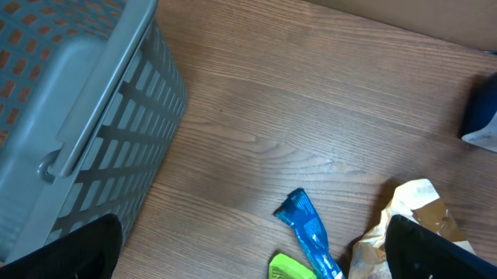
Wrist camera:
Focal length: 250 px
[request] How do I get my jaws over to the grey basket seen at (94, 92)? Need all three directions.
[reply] Move the gripper 8.9 cm to the left, 3.4 cm up and 7.1 cm forward.
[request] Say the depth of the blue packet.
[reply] About 37.8 cm.
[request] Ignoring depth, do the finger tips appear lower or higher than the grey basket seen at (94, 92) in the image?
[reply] In the image, the finger tips appear lower than the grey basket seen at (94, 92).
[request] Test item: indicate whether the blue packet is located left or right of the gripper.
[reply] right
